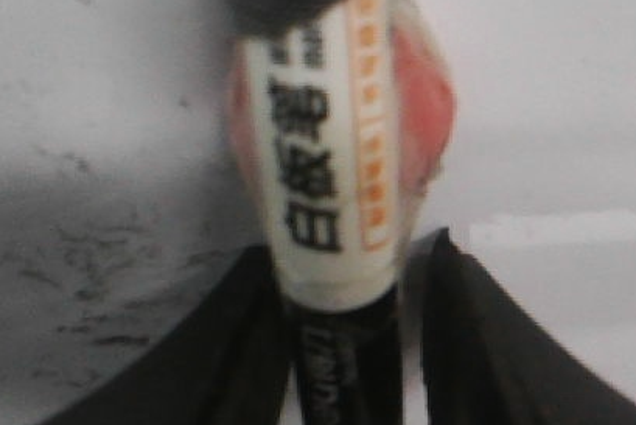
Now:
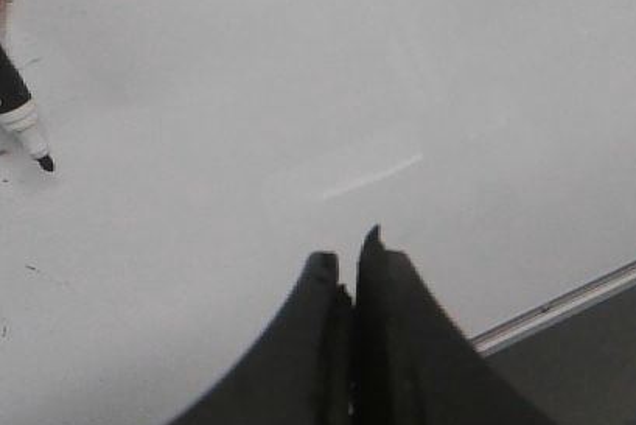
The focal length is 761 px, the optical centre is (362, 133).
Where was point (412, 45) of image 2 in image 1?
out of view
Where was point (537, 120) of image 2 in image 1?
out of view
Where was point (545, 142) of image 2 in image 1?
out of view
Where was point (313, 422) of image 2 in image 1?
on the gripper
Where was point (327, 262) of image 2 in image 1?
on the gripper
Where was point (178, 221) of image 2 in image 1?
out of view
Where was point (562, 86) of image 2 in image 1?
out of view
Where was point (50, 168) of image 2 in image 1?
out of view
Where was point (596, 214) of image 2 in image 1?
out of view
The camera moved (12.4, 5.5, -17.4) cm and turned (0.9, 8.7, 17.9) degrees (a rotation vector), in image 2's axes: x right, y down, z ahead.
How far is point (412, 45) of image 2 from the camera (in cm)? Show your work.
Same point in image 1: out of view, so can't triangulate
Estimated depth ~ 35.0 cm
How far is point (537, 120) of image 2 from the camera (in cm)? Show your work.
Same point in image 1: out of view, so can't triangulate
Estimated depth ~ 39.6 cm
